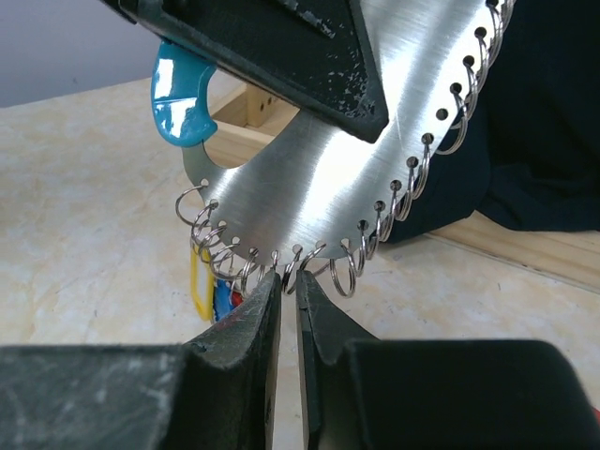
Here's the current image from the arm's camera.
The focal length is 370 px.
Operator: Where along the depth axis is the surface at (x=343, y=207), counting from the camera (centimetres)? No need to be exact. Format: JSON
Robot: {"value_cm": 14}
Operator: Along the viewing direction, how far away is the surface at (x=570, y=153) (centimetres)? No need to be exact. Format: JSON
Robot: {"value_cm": 29}
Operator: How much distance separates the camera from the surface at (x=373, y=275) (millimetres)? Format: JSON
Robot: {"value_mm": 325}
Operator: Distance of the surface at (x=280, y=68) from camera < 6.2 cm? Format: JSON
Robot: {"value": false}
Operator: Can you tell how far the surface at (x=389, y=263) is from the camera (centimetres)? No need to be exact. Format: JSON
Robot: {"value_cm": 33}
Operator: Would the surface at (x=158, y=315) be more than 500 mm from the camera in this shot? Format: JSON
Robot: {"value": false}
